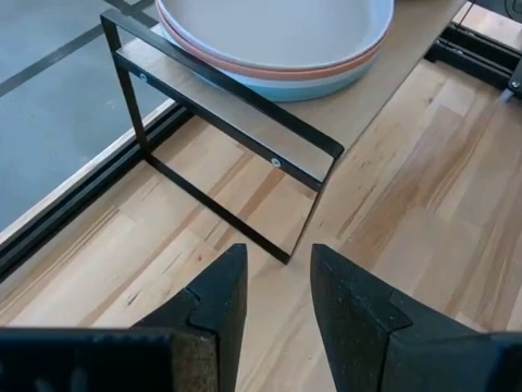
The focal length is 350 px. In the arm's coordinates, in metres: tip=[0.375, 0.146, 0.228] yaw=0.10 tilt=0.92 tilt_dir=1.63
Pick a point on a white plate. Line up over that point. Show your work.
White plate: at (269, 34)
Where the gripper would land: (250, 367)
Error right in the picture ≈ 0.009 m
Error up in the picture ≈ 0.236 m
Picture right, in the arm's axes = (cos(yaw), sin(yaw)) = (cos(0.10), sin(0.10)) = (0.995, 0.100)
Picture up, in the arm's axes = (-sin(yaw), cos(yaw)) = (-0.100, 0.995)
Move = error right × picture right + error up × picture up = 0.009 × (0.995, 0.100) + 0.236 × (-0.100, 0.995) = (-0.015, 0.236) m
New position = tip + move = (0.375, 0.146) + (-0.015, 0.236) = (0.360, 0.382) m
Distance to move = √((-0.015)² + 0.236²) = 0.236 m
Already lined up (within 0.02 m)? 0.236 ≥ 0.02, so no
